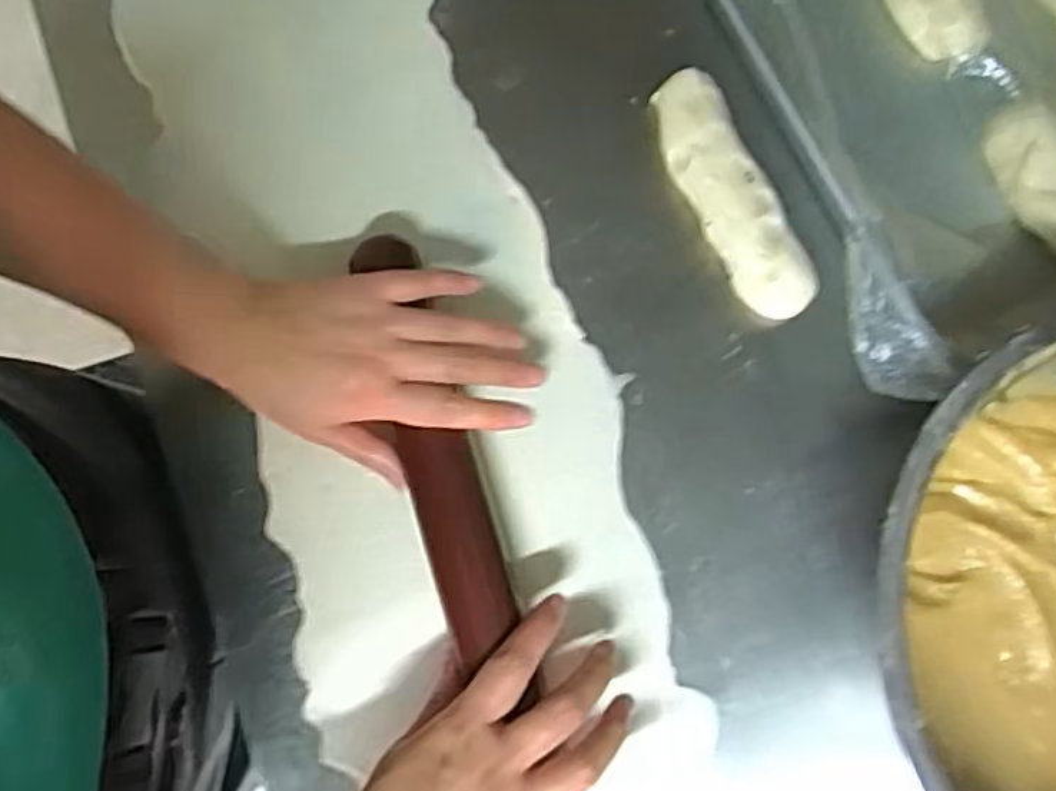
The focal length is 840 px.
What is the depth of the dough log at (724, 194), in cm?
50.6
